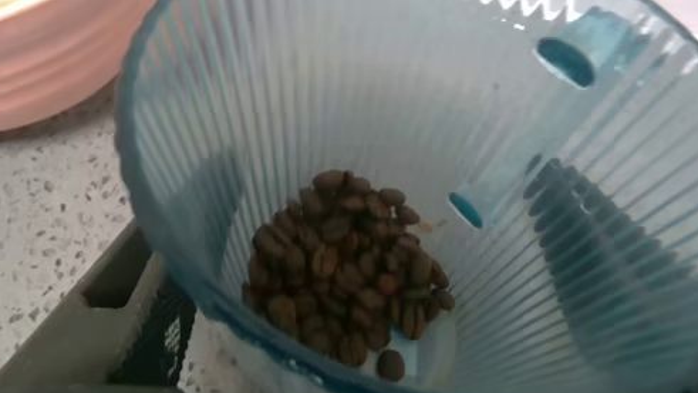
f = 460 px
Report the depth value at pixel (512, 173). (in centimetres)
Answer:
13.2
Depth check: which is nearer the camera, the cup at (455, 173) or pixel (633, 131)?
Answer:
pixel (633, 131)
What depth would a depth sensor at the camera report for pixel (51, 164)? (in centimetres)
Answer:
16.8
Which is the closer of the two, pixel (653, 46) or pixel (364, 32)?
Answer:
pixel (653, 46)
